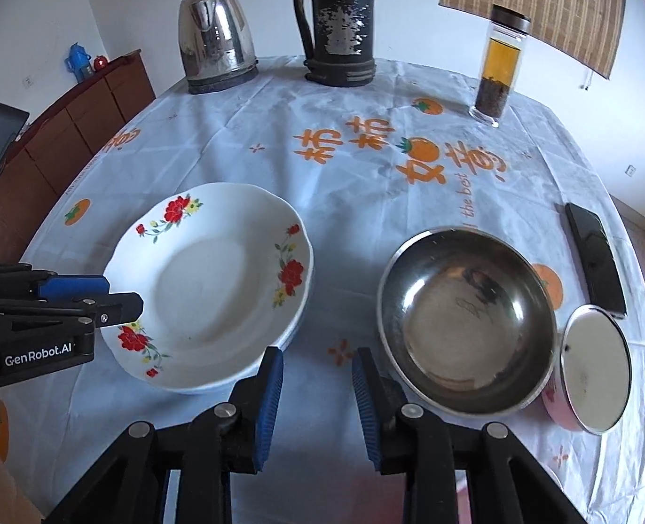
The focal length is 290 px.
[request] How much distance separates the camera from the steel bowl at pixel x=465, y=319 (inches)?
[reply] ~7.2 in
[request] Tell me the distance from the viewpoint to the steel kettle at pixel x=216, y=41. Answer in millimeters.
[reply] ~413 mm
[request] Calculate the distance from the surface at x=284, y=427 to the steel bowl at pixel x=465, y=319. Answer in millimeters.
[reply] ~146 mm
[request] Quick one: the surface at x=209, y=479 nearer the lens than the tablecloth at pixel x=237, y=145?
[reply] yes
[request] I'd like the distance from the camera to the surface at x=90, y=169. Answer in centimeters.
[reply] ~37.3 cm
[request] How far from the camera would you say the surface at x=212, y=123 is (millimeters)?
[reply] ~397 mm
